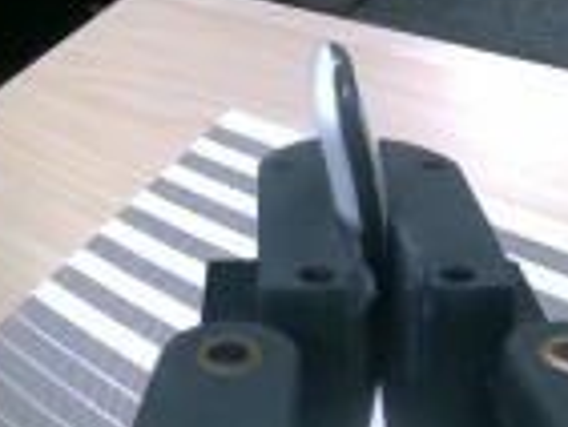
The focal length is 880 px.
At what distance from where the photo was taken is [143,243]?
425 millimetres

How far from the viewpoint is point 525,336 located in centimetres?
7.4

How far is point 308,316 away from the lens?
0.256 ft

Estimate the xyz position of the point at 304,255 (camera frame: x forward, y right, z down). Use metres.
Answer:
(0.083, 0.002, 0.004)

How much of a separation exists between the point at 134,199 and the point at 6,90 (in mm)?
166

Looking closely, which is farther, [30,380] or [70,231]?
[70,231]

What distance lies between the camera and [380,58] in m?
0.488

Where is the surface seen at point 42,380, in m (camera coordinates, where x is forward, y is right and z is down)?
(0.379, -0.104, 0.071)

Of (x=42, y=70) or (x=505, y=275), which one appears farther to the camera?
(x=42, y=70)

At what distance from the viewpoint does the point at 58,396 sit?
0.371 m

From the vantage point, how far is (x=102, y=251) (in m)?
0.427

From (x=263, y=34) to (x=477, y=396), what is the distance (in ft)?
1.552

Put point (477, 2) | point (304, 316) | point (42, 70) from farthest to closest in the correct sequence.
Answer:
1. point (477, 2)
2. point (42, 70)
3. point (304, 316)

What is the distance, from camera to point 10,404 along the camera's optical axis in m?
0.374

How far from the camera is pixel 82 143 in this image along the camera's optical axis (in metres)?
0.497

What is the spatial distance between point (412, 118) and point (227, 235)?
11.3cm

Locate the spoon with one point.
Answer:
[340,134]
